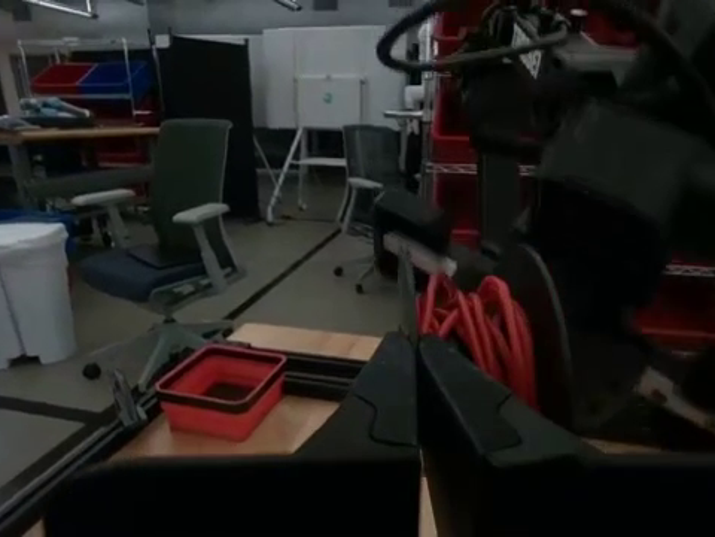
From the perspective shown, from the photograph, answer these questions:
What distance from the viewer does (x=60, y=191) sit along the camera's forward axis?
9.564 ft

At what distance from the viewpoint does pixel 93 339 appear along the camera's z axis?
97.04 inches

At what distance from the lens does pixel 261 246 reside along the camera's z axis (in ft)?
12.990

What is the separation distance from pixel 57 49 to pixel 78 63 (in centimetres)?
46.1

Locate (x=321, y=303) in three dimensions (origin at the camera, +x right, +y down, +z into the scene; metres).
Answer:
(-0.213, 0.207, 2.858)

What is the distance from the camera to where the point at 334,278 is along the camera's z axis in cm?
325.2

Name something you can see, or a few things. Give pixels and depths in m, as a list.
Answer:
- small coil (484,324): 0.187 m

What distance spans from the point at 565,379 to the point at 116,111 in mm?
5104

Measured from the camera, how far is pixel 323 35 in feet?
14.523

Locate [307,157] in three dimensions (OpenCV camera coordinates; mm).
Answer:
(-503, -1126, 4935)

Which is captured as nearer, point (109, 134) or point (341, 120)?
point (109, 134)

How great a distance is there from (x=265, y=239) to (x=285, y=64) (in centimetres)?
171.8

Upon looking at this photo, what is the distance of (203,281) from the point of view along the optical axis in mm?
1986

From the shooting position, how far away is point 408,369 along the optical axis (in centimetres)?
8.4

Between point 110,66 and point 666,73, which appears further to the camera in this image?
point 110,66

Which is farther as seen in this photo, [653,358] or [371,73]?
[371,73]

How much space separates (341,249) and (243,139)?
1.314 m

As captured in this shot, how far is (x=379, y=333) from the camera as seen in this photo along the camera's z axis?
245.7cm
